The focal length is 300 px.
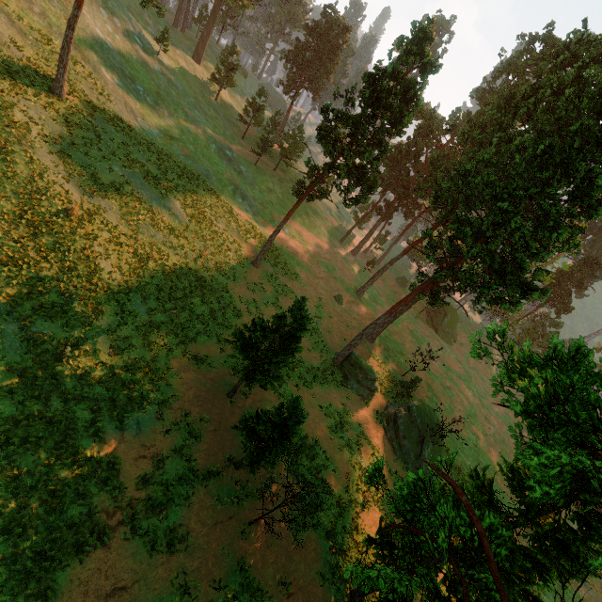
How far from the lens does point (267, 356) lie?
57.7ft

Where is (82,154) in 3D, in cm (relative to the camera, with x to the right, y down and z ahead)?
(-1634, -1093, 2248)

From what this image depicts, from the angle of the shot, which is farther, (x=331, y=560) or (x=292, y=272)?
(x=292, y=272)

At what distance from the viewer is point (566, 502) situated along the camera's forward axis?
10.7 m

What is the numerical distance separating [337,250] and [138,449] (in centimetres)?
4510

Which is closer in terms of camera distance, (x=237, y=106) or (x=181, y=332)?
(x=181, y=332)

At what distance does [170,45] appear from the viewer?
162ft

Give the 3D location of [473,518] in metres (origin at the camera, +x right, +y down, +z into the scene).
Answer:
(2.58, 3.25, 4.49)

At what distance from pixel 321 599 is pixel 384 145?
2942 centimetres

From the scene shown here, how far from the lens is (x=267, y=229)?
1652 inches

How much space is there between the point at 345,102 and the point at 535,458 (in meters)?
25.1

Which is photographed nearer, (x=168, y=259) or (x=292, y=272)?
(x=168, y=259)

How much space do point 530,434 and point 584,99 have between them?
29455 mm

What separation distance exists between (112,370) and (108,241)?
9.52 metres

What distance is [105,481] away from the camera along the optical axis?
504 inches

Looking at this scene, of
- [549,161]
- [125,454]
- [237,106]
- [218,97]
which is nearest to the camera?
[125,454]

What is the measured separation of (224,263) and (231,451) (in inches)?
704

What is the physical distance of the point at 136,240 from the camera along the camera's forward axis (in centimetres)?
2323

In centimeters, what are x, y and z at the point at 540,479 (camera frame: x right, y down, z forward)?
(483, 359, 607)

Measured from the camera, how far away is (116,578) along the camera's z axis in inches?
434

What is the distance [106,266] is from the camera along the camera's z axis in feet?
64.1

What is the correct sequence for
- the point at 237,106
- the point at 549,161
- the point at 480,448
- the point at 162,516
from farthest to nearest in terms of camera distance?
the point at 237,106 → the point at 480,448 → the point at 549,161 → the point at 162,516

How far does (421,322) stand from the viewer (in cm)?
5912
